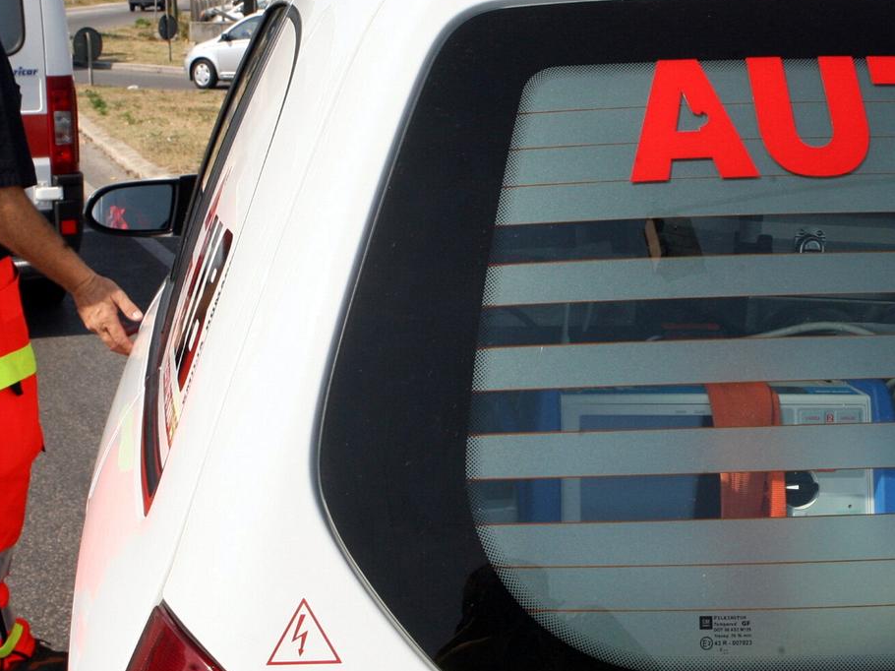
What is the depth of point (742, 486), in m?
1.445
